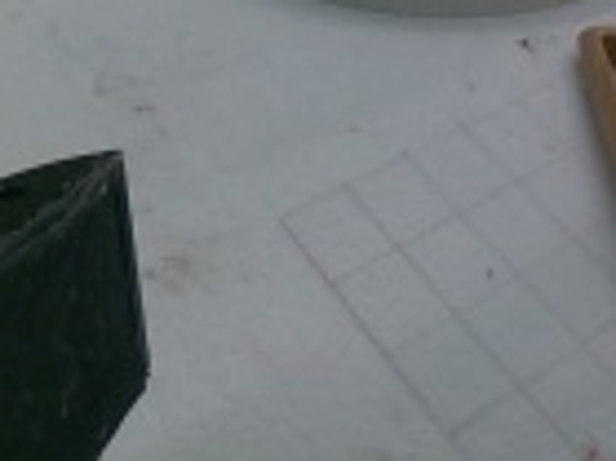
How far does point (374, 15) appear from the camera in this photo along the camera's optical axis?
29.9cm

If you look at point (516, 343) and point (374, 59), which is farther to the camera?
point (374, 59)

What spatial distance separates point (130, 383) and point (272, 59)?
0.666 feet

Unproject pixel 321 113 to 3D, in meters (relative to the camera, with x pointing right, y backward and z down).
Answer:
(0.005, -0.273, -0.033)

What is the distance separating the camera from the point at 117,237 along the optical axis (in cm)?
9.1

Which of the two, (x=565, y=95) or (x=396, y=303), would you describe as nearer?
(x=396, y=303)

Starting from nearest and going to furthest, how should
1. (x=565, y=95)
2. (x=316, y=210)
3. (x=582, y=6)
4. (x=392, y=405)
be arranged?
(x=392, y=405) < (x=316, y=210) < (x=565, y=95) < (x=582, y=6)

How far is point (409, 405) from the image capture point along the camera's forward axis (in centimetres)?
21.6

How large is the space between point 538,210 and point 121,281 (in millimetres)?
176

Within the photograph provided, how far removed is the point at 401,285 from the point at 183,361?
0.172 feet

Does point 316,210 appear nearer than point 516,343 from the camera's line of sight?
No

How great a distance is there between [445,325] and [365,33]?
0.107 metres

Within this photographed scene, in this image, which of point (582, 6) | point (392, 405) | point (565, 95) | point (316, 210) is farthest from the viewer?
point (582, 6)

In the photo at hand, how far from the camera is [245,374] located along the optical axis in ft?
0.732

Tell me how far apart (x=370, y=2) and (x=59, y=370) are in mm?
234

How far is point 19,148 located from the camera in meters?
0.268

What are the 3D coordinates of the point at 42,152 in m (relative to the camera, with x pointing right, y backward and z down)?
(-0.067, -0.266, -0.021)

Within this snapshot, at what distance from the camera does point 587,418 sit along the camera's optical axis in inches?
8.34

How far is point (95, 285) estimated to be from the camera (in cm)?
8.7

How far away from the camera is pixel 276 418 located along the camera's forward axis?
21.6 centimetres

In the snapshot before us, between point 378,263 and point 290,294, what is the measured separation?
2.3 centimetres

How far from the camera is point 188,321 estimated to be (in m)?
0.232

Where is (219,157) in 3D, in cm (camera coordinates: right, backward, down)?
(-2.2, -26.3, -2.0)
